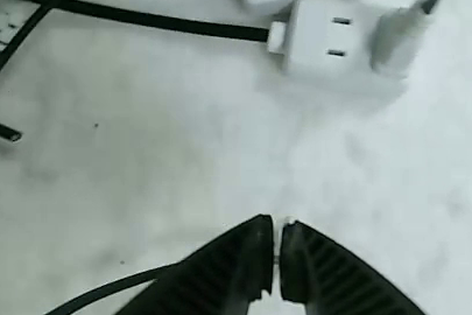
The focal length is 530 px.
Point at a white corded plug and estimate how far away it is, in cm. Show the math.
Position in the image: (352, 47)
Edges: (344, 90), (350, 2)
Apparent span = √((350 - 344)² + (90 - 2)²) = 88 px
True span ≈ 3.2 cm
Depth = focal length · true span / apparent span = 530 · 3.2 / 88 = 19.3 cm
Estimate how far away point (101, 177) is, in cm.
20.7
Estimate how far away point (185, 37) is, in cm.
21.0
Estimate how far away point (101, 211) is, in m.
0.206
